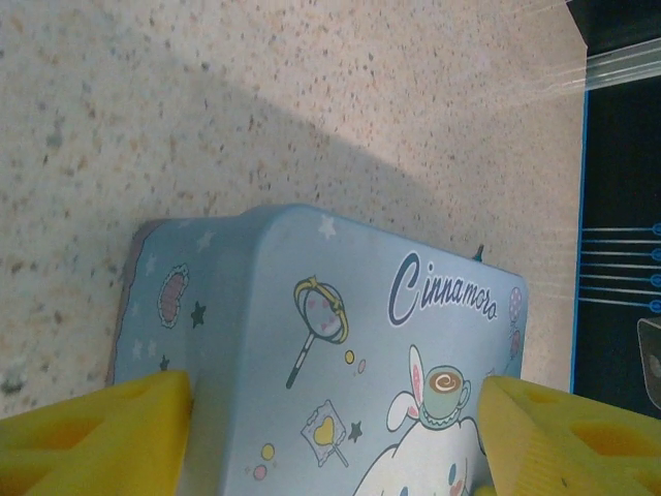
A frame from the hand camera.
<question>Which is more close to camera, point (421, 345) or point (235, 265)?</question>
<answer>Point (235, 265)</answer>
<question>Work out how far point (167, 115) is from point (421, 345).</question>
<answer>12.1 centimeters</answer>
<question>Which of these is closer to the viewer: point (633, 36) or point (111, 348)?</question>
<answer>Point (111, 348)</answer>
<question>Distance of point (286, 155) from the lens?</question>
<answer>18.8 centimeters</answer>
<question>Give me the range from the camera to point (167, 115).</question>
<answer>14.7 centimeters</answer>
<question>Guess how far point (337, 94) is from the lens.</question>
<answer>21.1 centimeters</answer>
